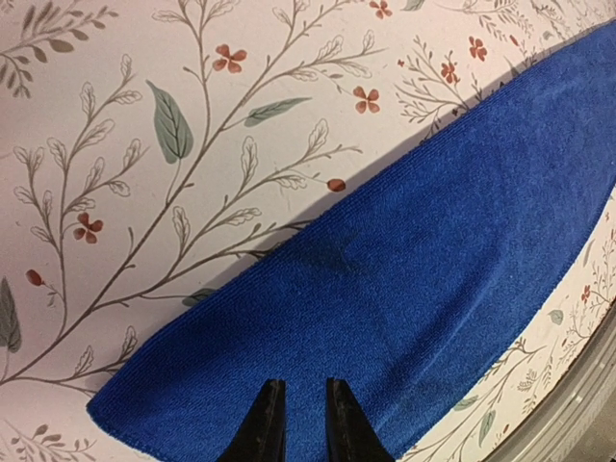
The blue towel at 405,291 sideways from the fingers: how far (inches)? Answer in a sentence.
The lateral shift required before the jaws line up with the blue towel at 405,291 is 1.8 in right.

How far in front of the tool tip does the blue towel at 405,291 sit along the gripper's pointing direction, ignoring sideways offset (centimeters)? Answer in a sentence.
The gripper's remaining advance to be level with the blue towel at 405,291 is 5.5 cm.

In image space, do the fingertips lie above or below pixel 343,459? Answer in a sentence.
The fingertips appear above pixel 343,459 in the frame.

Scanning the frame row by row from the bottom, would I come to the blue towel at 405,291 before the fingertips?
No.

